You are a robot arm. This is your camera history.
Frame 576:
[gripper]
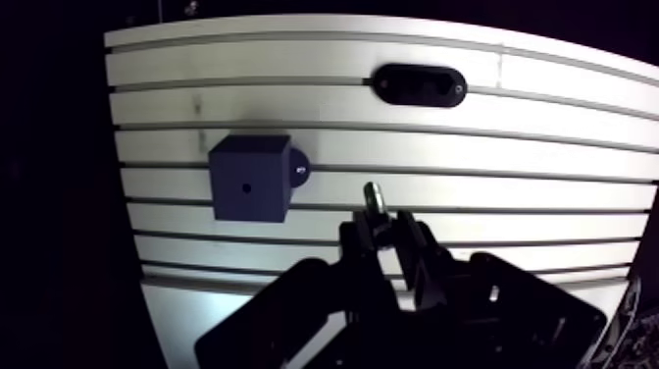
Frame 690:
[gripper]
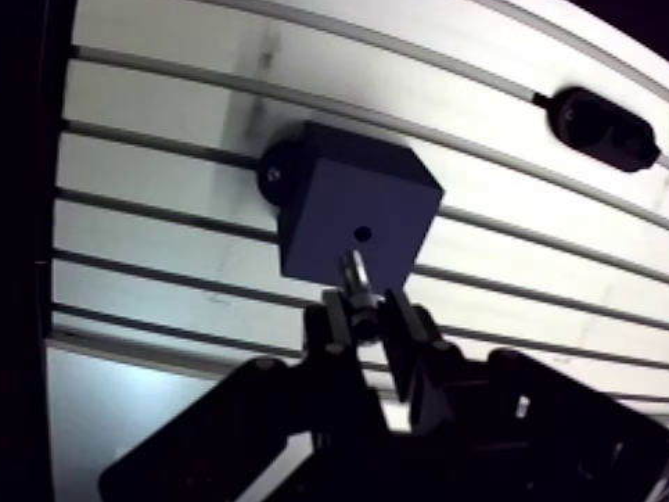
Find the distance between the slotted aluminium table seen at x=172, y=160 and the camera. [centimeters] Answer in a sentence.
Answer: The image puts the slotted aluminium table seen at x=172, y=160 at a depth of 33.1 cm.
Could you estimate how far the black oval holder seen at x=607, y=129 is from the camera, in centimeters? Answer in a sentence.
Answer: Looking through the camera, the black oval holder seen at x=607, y=129 is about 32.0 cm away.
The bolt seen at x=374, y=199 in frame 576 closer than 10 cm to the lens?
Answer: no
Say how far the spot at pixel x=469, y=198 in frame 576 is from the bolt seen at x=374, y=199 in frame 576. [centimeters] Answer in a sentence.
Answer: As the crow flies, the spot at pixel x=469, y=198 in frame 576 to the bolt seen at x=374, y=199 in frame 576 is 29.4 cm.
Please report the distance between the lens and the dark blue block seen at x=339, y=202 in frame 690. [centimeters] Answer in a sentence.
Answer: The camera sees the dark blue block seen at x=339, y=202 in frame 690 at a depth of 28.5 cm.
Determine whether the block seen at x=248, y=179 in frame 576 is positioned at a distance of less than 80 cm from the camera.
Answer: yes
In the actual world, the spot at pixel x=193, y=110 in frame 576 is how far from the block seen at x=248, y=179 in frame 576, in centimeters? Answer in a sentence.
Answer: In the real scene, the spot at pixel x=193, y=110 in frame 576 and the block seen at x=248, y=179 in frame 576 are separated by 12.0 cm, point to point.
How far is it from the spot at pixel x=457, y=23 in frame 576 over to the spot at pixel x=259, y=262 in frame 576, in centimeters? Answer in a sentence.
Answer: From the spot at pixel x=457, y=23 in frame 576 to the spot at pixel x=259, y=262 in frame 576 it is 38.2 cm.
